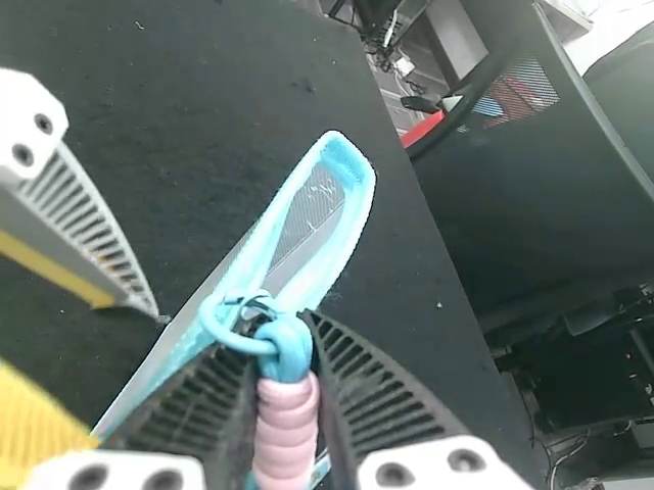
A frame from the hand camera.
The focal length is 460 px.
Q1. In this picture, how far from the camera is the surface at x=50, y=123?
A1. 0.122 m

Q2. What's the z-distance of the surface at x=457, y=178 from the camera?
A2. 0.748 m

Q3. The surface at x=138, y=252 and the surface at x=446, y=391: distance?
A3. 0.317 m

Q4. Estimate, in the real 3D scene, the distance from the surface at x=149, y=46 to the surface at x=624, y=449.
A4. 1.675 m

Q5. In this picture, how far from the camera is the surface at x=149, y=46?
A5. 0.455 m

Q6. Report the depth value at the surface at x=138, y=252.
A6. 0.350 m

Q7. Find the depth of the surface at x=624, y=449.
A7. 1.412 m

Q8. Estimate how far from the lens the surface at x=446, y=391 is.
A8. 0.461 m

